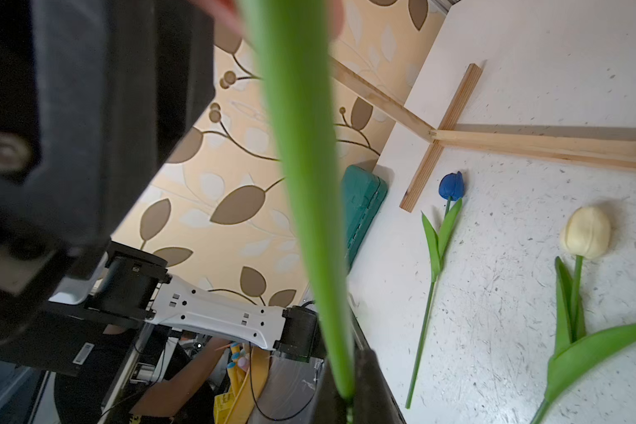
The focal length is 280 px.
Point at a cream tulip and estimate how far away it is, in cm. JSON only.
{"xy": [588, 230], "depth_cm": 24.3}
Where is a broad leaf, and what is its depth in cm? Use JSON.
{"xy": [427, 225], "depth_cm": 44.3}
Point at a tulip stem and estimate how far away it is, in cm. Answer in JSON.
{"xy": [421, 343], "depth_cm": 39.9}
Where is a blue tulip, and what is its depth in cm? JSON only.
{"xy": [452, 185], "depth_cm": 42.3}
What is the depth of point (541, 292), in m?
0.287
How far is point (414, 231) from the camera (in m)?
0.506
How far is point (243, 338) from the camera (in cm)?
47.2
